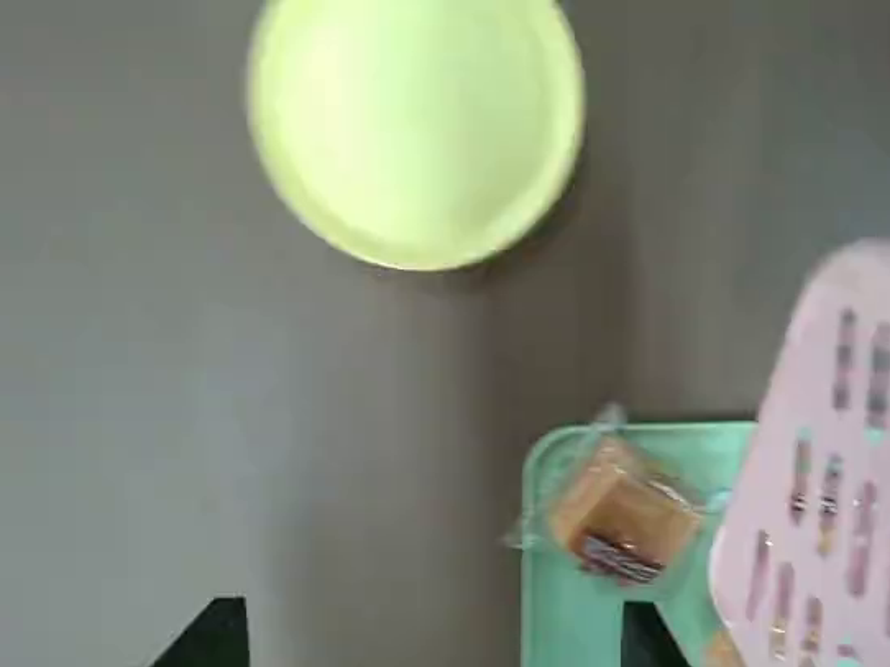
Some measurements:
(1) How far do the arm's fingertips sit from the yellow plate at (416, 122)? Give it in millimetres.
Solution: 310 millimeters
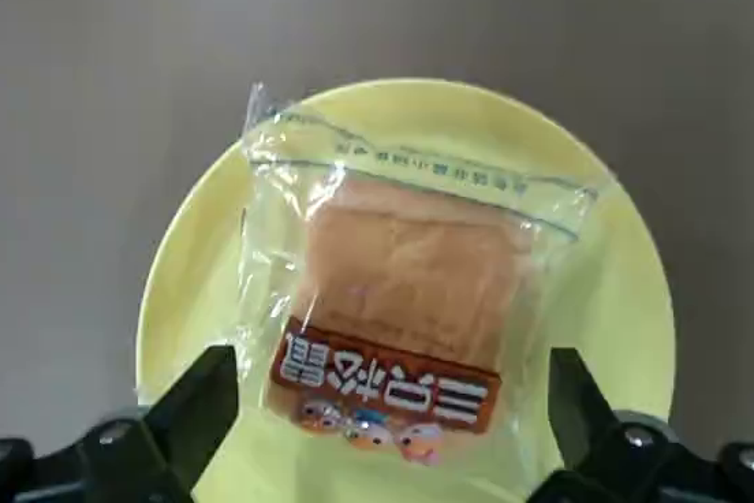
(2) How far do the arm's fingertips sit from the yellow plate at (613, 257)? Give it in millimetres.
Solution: 94 millimeters
